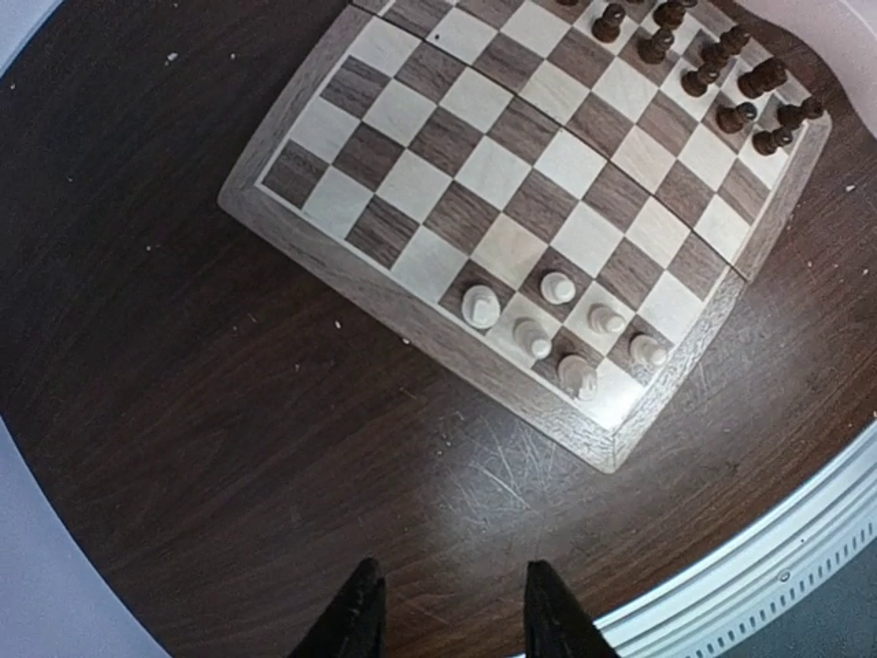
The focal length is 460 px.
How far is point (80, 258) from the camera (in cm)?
27.4
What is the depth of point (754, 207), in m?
0.23
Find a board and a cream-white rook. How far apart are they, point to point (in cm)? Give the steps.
Board: pixel (461, 144), depth ≈ 23.0 cm
Cream-white rook: pixel (480, 309), depth ≈ 23.7 cm
Gap in the image plane ≈ 8.8 cm
Depth gap = 23.7 - 23.0 = 0.7 cm
Distance = √(gap in the image plane² + depth gap²) = √(8.8² + 0.7²) = 8.8 cm
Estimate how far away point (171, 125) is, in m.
0.26
